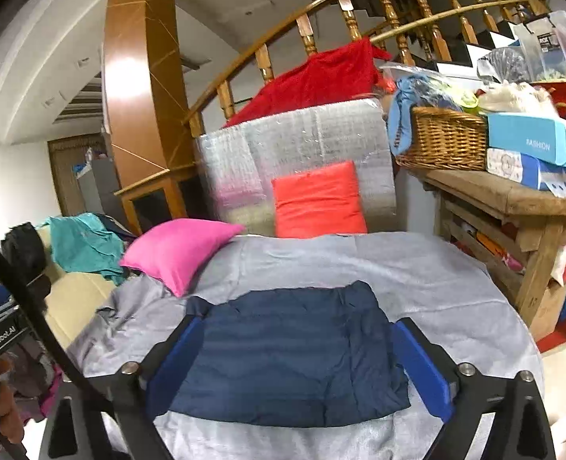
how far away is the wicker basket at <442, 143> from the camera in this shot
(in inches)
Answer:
24
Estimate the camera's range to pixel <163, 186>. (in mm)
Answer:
1087
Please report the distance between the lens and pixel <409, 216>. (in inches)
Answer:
45
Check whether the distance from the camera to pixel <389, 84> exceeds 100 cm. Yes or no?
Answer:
no
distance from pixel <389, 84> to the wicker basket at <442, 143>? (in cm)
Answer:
29
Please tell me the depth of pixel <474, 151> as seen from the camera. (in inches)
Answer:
22
